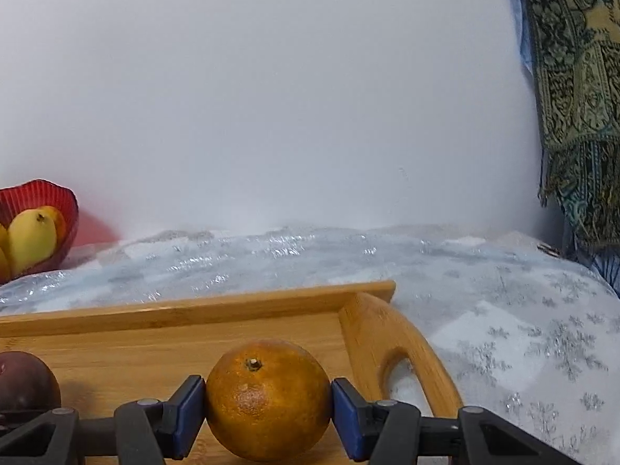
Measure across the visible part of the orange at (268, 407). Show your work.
Actual span ≈ 4.4 cm
Endpoints: (268, 339), (268, 462)
Span in pixels = 462 - 339 = 123 px
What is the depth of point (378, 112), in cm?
49.4
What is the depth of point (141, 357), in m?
0.252
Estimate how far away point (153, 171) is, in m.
0.564
